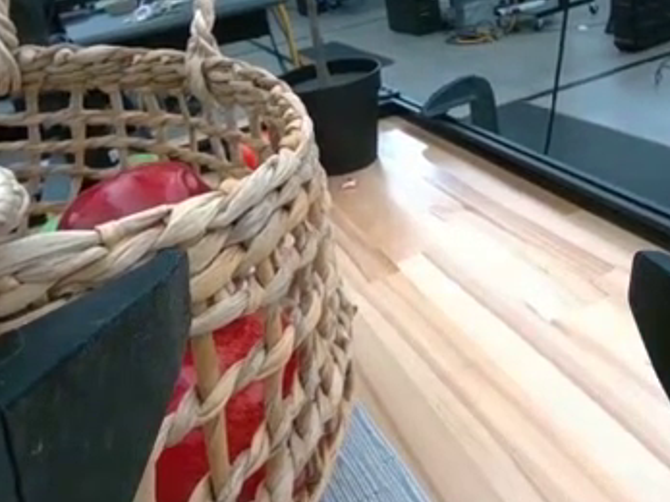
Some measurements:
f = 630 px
<question>How far apart sideways are the gripper tips and the red fruit near (116, 199), and in what direction in cm?</question>
<answer>left: 10.7 centimetres</answer>
<question>What forward advance puts the fingertips level with the red fruit near (116, 199) in cm?</question>
<answer>13.0 centimetres</answer>
